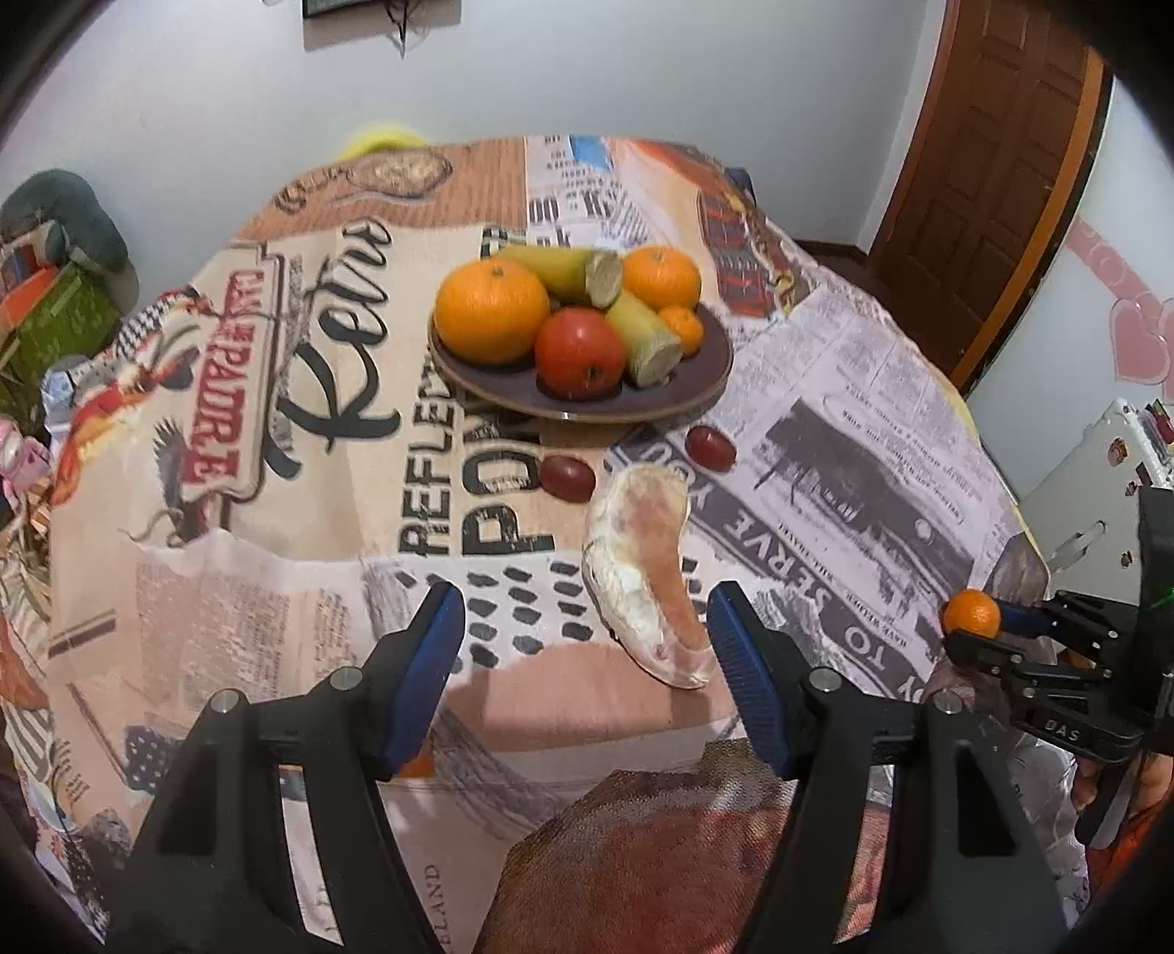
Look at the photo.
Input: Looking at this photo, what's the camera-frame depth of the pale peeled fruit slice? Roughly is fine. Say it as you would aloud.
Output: Eighteen centimetres.
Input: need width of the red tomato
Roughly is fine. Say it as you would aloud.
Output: Five centimetres.
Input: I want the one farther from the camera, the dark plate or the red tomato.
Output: The dark plate.
